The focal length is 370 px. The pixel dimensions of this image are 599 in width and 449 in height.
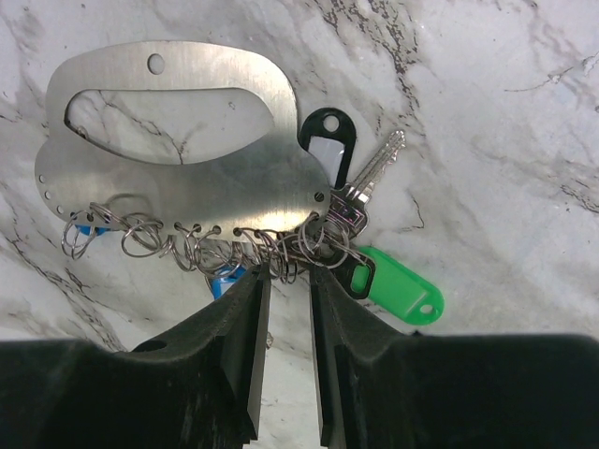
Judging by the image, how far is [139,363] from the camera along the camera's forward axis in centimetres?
4.4

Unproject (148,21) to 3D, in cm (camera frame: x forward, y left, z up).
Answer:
(14.9, 6.3, 8.4)

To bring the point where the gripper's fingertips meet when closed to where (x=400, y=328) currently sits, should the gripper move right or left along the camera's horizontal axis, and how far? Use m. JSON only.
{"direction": "right", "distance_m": 0.051}

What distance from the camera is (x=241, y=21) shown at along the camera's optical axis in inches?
5.52

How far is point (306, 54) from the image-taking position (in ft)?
0.46

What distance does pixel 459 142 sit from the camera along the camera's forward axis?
0.448 ft

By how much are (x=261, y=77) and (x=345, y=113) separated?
0.04m

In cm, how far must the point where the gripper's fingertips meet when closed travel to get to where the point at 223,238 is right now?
4.0

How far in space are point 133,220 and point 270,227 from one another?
0.07m

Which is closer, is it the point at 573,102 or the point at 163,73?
the point at 573,102

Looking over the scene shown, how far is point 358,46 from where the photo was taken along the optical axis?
0.438 ft

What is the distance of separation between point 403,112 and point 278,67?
2.03 inches

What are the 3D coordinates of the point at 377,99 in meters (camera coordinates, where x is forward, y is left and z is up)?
(0.138, -0.028, 0.048)

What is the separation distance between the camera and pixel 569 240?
5.48 inches

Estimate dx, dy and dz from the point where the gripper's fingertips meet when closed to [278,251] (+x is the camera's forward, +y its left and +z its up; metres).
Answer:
(0.017, 0.005, 0.009)

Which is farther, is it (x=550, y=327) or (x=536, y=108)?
(x=550, y=327)

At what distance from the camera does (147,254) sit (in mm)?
191

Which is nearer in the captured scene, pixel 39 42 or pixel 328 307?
pixel 328 307

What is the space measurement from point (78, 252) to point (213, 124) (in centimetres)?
11.4

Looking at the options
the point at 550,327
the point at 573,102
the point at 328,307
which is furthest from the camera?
the point at 550,327

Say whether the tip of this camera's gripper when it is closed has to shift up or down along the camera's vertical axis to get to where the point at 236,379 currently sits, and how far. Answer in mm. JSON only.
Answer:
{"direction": "down", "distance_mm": 22}

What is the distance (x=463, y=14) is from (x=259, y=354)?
138mm

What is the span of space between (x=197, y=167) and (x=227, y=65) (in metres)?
0.04

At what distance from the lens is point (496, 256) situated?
0.15 m

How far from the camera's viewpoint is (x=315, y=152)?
0.15 meters

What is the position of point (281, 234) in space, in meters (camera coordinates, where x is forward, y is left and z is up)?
(0.163, 0.009, -0.003)

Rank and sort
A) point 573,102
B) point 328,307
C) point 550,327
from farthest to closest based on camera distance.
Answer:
point 550,327 > point 573,102 > point 328,307
